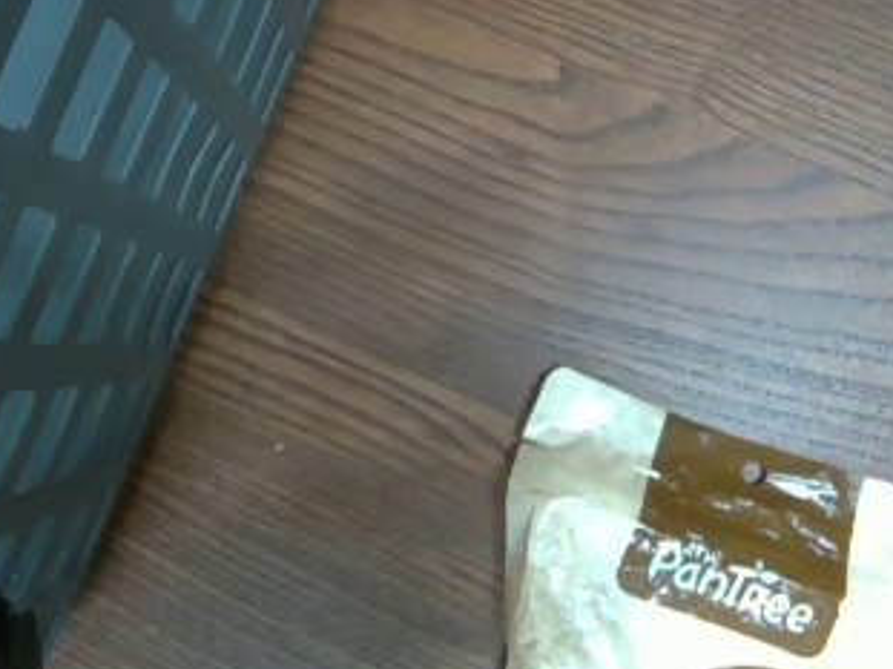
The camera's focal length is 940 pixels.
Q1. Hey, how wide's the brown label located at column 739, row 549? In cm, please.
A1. 6.8

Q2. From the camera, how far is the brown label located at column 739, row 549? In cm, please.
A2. 30.2

